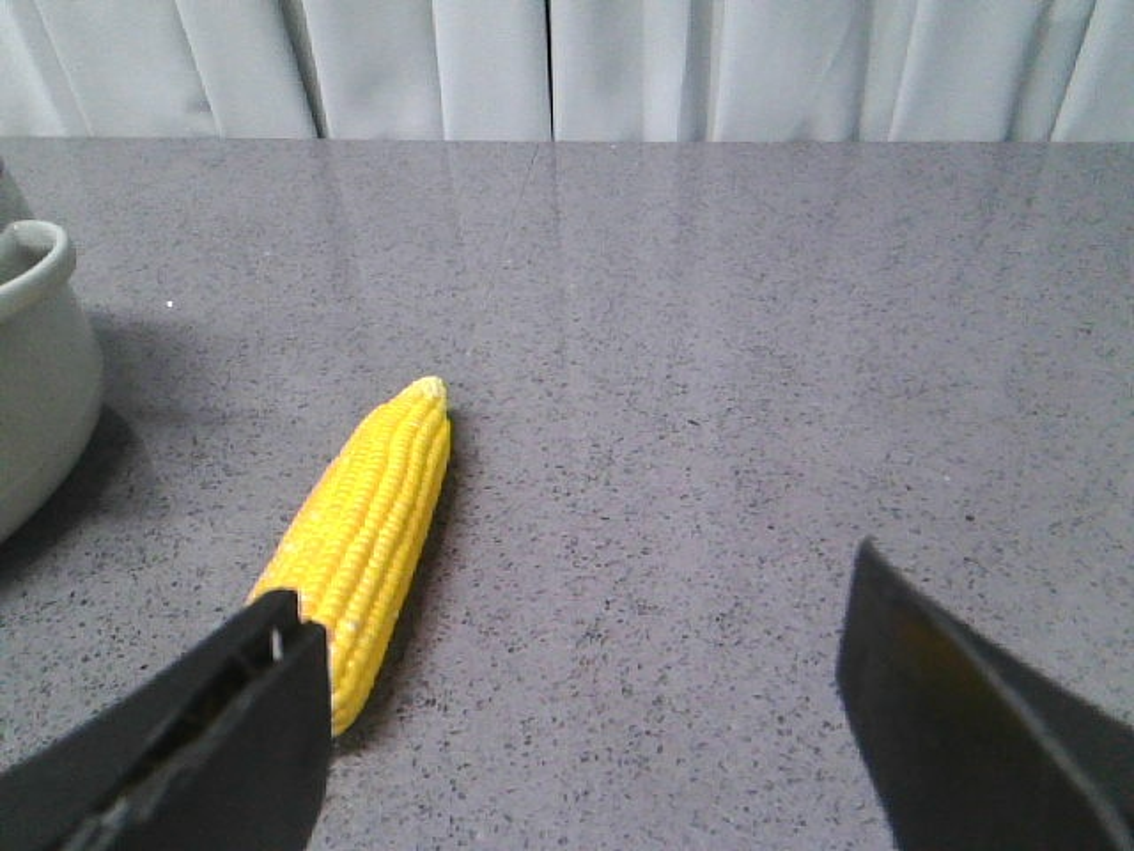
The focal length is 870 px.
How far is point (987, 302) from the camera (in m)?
0.51
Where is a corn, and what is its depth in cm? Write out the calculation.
Pixel: (348, 550)
Opposite edges: (293, 522), (413, 566)
Span in pixels = sqrt((413 - 293)**2 + (566 - 522)**2) = 128 px
Actual span ~ 4.7 cm
Distance from the camera = focal length * actual span / span in pixels = 870 * 4.7 / 128 = 31.9 cm
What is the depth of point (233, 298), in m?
0.54
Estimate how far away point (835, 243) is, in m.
0.57
